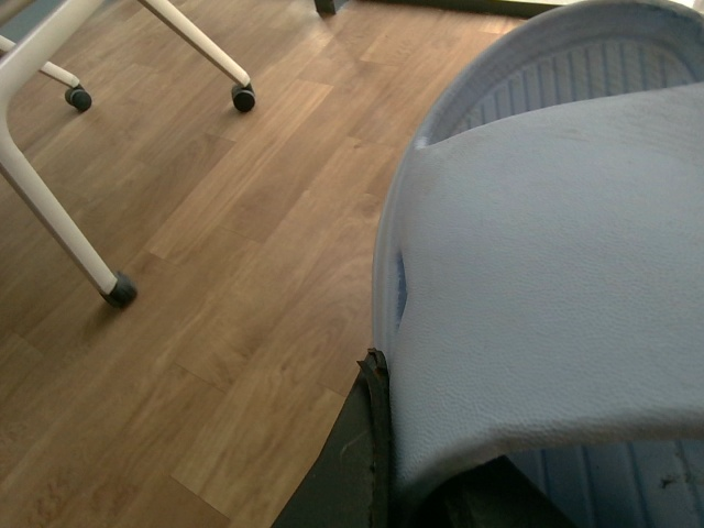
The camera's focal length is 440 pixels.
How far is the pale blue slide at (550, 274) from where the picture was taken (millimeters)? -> 66 mm
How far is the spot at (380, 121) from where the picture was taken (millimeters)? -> 840 mm
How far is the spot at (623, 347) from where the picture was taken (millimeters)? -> 58 mm
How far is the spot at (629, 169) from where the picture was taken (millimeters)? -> 76 mm
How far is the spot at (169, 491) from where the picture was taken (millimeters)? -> 554 mm
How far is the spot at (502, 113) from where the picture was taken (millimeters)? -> 125 mm
